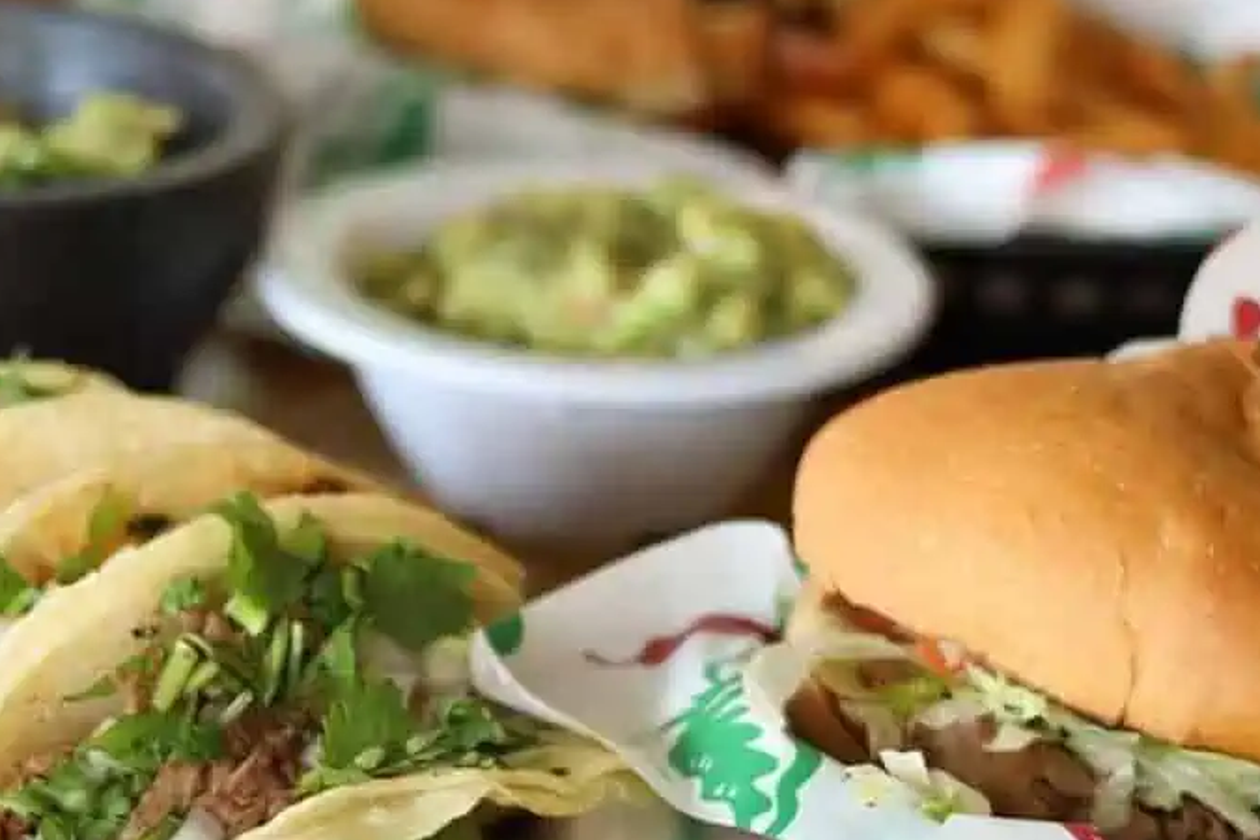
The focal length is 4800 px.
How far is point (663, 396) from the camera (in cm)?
82.5
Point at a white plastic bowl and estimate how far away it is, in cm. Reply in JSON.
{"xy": [577, 406], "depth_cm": 83.1}
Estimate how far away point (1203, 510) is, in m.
0.681
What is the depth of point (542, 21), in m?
0.964
